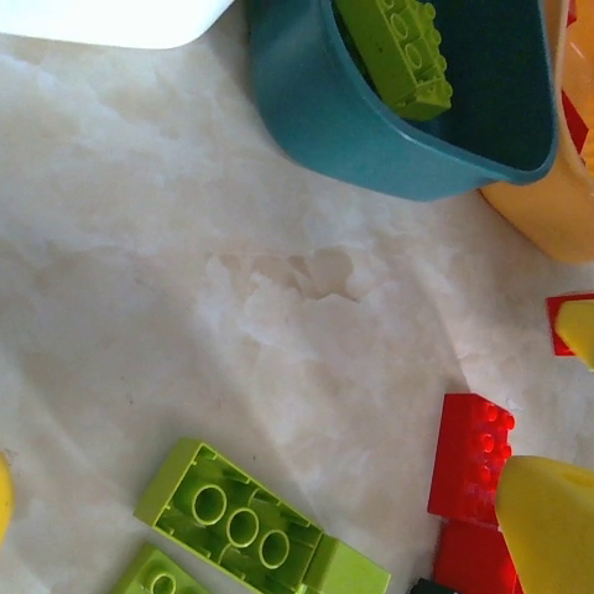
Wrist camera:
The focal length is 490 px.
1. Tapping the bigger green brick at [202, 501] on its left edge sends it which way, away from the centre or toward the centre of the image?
toward the centre
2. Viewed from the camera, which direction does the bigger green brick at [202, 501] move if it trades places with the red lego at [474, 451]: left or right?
right
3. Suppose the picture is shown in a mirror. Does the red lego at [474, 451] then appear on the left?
yes
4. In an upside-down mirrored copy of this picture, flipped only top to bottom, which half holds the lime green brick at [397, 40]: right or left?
right
